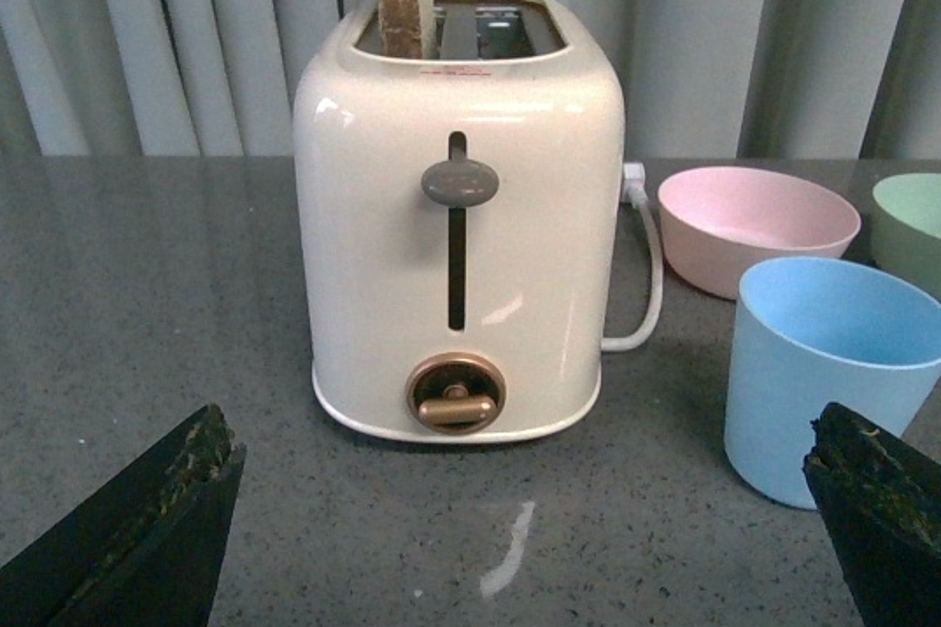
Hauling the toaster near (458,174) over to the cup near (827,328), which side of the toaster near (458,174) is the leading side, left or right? Right.
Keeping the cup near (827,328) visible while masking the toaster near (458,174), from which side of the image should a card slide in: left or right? Left.
